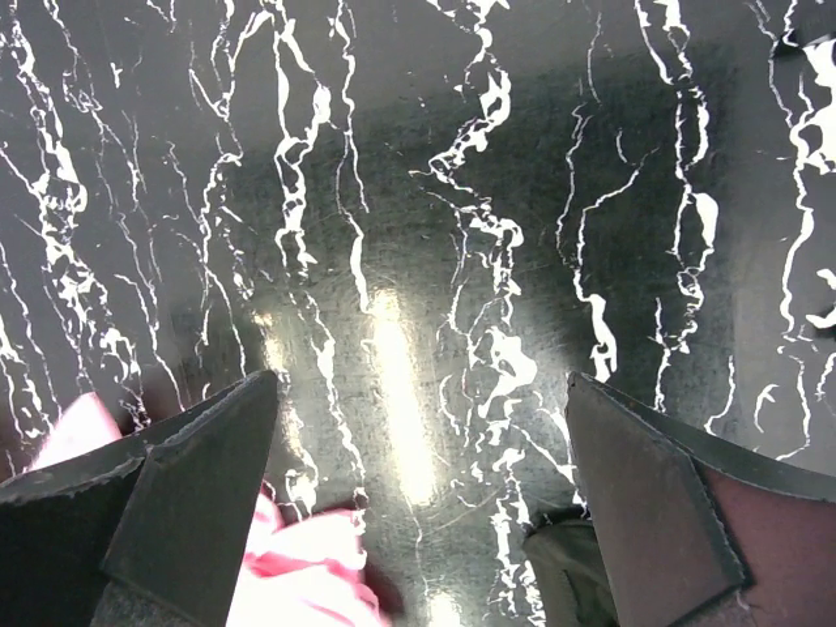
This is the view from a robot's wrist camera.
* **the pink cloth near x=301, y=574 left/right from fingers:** left 9 cm
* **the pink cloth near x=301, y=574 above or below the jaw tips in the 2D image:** below
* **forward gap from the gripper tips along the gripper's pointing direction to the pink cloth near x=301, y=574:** 2 cm
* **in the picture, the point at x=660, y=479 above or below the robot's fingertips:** below
